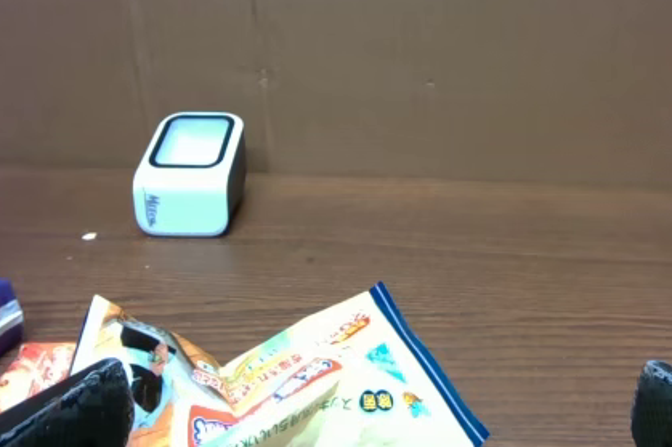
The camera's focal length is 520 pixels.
<question>Figure out whether the snack packet at (331, 406) lies left or right of the hand.</question>
<answer>left</answer>
<question>What forward advance puts the fingertips level with the snack packet at (331, 406) in cm?</question>
<answer>12.8</answer>
